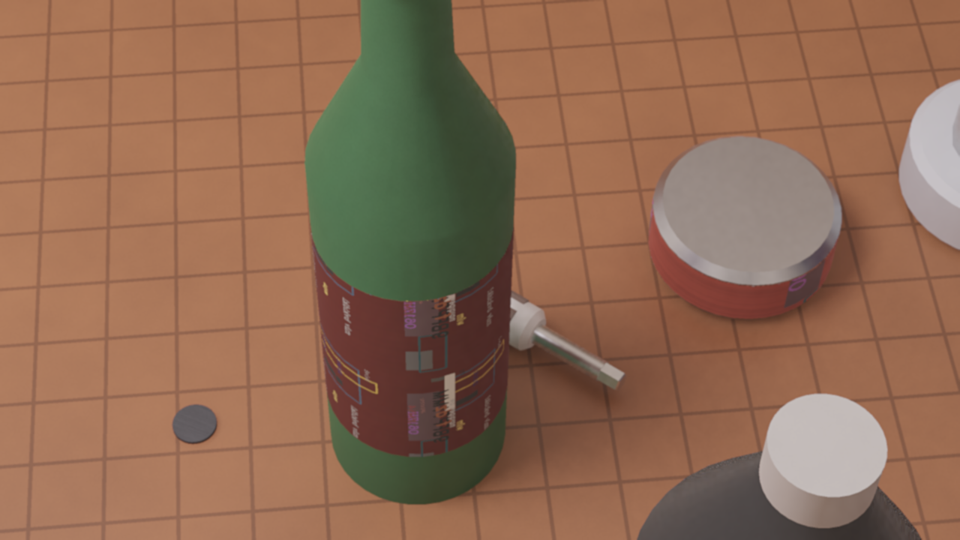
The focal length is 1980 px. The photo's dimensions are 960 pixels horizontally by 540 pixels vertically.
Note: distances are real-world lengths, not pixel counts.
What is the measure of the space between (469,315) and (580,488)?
140 mm

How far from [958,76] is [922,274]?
126 mm

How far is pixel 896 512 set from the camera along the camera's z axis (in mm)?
543

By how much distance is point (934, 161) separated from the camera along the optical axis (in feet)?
2.976

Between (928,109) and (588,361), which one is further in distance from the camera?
(928,109)

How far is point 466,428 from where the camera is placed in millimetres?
801

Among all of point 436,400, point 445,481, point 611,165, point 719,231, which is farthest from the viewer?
point 611,165

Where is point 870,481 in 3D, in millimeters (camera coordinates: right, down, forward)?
(97, 52, 491)

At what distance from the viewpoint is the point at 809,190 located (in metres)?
0.896

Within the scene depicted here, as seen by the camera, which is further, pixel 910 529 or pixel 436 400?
pixel 436 400

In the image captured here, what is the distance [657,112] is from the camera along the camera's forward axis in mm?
968

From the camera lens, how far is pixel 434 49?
647 mm

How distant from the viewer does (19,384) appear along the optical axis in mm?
872

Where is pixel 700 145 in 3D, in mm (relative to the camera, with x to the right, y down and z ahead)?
(101, -58, 913)

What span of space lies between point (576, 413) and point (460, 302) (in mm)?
157

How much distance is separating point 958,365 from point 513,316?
0.200 m

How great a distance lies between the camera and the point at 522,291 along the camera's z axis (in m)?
0.905
